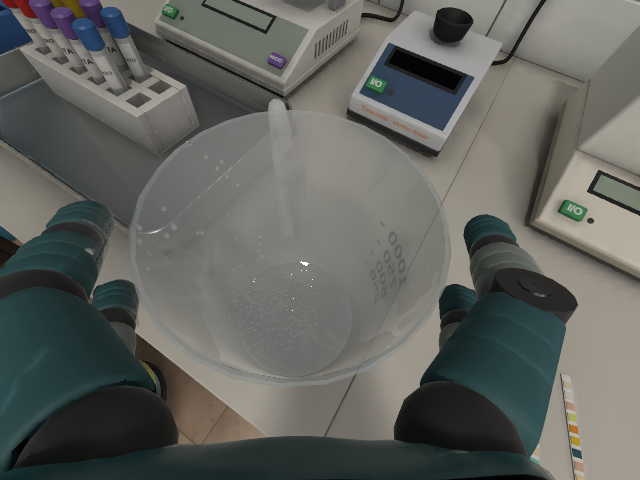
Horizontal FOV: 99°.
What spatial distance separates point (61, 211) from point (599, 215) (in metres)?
0.397

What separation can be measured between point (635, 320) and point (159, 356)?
3.961ft

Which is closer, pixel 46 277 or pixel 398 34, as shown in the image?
pixel 46 277

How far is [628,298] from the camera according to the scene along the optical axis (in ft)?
0.857

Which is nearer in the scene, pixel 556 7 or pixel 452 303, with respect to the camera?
pixel 452 303

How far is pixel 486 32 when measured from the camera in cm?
45.6

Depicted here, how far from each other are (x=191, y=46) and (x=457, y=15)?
13.19 inches

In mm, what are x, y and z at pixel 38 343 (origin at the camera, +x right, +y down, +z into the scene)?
(-47, 17, 46)

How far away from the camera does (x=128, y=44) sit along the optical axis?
24.6 cm

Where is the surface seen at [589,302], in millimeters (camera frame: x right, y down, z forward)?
(250, 58, 256)

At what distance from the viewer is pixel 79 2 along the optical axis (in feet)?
0.759

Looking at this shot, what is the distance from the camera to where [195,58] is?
32.2 centimetres

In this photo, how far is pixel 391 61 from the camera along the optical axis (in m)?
0.314

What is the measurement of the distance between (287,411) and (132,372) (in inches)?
7.10

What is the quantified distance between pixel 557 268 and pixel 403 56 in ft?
0.908

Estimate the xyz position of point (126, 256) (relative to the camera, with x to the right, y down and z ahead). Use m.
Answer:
(-0.169, 0.014, 0.241)

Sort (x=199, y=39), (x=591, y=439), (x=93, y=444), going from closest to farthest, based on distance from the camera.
(x=93, y=444) < (x=591, y=439) < (x=199, y=39)

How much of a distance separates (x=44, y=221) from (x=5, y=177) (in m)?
0.074

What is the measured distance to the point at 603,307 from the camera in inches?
10.02

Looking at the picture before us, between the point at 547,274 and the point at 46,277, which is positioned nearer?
the point at 46,277

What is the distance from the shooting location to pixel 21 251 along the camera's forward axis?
7.1 cm

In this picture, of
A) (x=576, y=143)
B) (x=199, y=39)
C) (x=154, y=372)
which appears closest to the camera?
(x=576, y=143)

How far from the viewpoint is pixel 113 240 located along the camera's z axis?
0.810 ft
